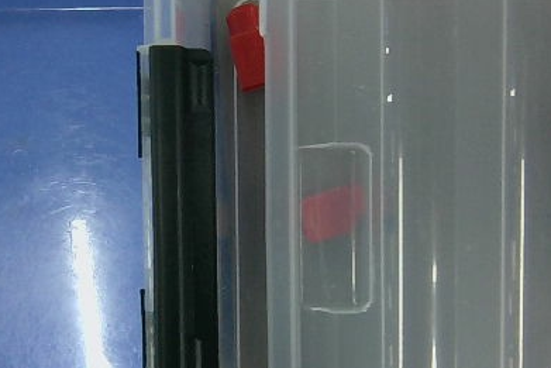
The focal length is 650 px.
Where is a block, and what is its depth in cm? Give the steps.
Pixel: (245, 45)
Edge pixels: (240, 3), (253, 90)
Size in pixels = √((253 - 240)² + (90 - 3)²) = 88 px
Actual size ≈ 6.2 cm
Depth = focal length × actual size / size in pixels = 650 × 6.2 / 88 = 45.8 cm
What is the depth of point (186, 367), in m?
0.326
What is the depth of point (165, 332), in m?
0.324
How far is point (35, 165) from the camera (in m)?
0.493
